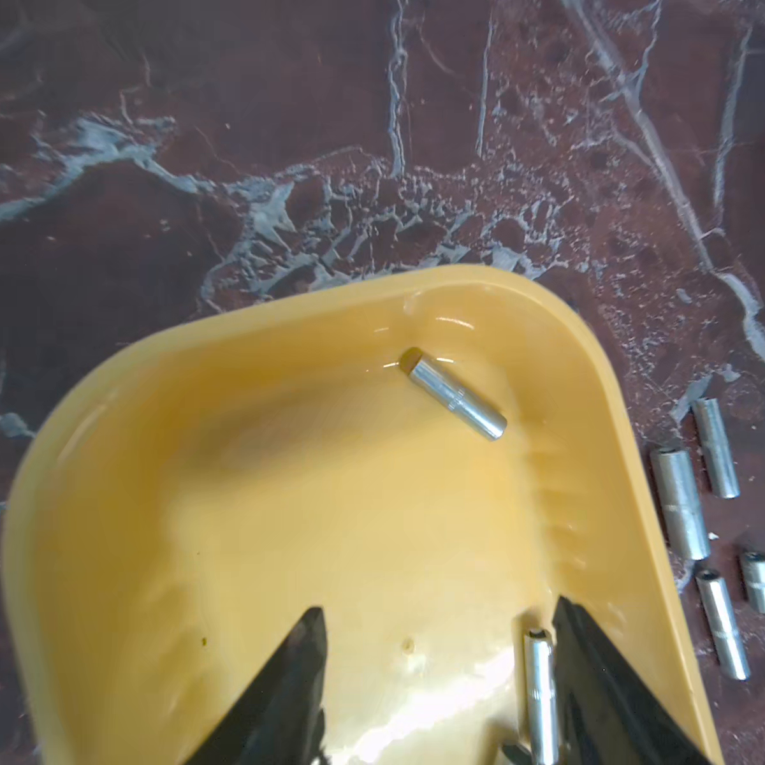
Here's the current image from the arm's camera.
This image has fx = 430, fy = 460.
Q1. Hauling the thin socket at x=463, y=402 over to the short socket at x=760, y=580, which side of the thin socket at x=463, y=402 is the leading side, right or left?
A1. right

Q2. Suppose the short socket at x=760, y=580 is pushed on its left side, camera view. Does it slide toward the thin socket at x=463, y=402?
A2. no

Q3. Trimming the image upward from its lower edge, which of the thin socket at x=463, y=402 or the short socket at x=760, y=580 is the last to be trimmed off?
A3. the thin socket

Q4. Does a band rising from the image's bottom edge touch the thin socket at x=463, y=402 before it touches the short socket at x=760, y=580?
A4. no

